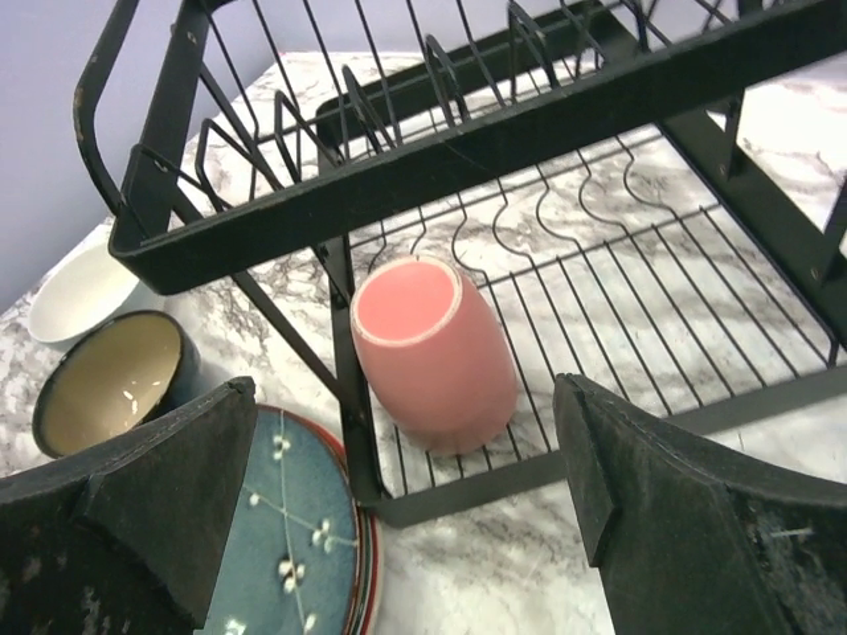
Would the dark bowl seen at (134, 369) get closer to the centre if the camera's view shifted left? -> Yes
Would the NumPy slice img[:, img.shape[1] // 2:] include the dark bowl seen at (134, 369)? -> No
